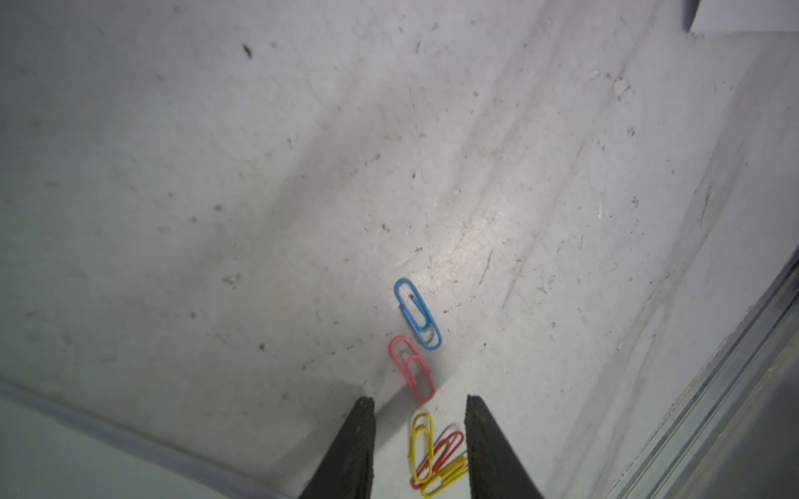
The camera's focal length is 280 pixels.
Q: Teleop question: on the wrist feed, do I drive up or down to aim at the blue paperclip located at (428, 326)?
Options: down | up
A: up
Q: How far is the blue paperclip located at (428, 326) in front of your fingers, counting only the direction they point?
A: 15 millimeters
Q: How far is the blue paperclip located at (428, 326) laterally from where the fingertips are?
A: 5 millimeters right
